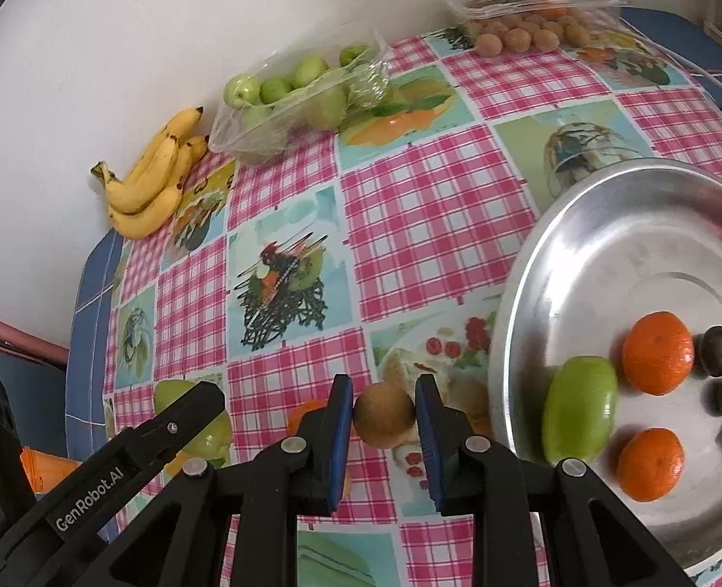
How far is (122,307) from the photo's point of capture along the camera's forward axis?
1.205 ft

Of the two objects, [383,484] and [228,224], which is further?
[228,224]

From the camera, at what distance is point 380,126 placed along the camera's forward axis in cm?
25.2

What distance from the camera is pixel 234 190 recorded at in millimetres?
314

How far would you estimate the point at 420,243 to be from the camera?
0.668 feet

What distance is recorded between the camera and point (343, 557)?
6.11 inches

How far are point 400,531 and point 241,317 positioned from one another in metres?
0.197

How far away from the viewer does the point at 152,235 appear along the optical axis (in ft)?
1.283

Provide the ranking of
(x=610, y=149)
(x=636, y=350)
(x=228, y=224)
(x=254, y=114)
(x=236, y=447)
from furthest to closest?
(x=228, y=224), (x=254, y=114), (x=236, y=447), (x=610, y=149), (x=636, y=350)

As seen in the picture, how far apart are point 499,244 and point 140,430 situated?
0.683ft

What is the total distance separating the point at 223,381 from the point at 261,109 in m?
0.239

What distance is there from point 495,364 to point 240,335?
194mm

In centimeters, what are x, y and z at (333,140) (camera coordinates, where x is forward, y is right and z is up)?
(27.1, -2.7, 14.0)

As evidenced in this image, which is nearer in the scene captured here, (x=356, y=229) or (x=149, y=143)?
(x=356, y=229)

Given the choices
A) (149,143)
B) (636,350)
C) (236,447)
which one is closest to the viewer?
(636,350)

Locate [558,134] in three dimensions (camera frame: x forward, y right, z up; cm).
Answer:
(18.1, 14.2, 11.7)

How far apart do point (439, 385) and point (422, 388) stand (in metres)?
0.072

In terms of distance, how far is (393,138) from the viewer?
0.240m

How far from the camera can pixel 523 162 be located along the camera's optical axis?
0.188 meters

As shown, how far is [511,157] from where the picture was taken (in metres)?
0.193

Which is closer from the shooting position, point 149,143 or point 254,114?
point 254,114

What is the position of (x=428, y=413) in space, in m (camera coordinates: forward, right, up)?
(0.091, 0.020, -0.036)

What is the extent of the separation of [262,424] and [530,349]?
0.603 ft
